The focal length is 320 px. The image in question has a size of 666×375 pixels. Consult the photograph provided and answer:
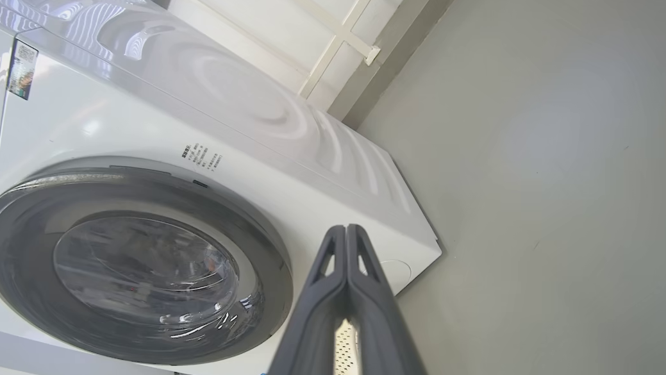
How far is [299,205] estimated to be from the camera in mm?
462

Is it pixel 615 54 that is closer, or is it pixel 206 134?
pixel 206 134

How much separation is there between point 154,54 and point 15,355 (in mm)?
1677

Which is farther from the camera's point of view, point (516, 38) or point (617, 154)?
point (516, 38)

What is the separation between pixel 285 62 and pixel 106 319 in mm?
903

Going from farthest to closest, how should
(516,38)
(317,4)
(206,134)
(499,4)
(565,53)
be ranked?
(317,4) → (499,4) → (516,38) → (565,53) → (206,134)

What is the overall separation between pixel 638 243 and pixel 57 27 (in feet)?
2.39

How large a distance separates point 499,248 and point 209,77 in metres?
0.54

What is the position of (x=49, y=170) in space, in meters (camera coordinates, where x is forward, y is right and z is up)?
(0.371, -0.346, 0.020)

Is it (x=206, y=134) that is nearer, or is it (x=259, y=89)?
(x=206, y=134)

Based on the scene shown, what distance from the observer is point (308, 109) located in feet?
2.27

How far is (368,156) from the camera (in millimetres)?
708

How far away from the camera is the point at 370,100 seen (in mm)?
1087

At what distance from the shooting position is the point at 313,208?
0.47 meters

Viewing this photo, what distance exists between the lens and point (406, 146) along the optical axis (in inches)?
33.12

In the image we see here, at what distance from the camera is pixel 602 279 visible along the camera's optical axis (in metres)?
0.36

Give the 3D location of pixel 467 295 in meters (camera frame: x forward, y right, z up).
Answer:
(0.512, 0.222, -0.178)

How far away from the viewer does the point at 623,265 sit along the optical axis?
0.35 metres

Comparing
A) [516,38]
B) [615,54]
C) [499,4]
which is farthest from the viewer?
[499,4]

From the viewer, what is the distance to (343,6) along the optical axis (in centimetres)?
104.8

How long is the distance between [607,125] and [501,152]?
0.542 feet

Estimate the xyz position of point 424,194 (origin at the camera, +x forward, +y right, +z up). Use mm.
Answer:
(701, 206, -16)

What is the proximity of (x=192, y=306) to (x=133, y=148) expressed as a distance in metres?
0.36
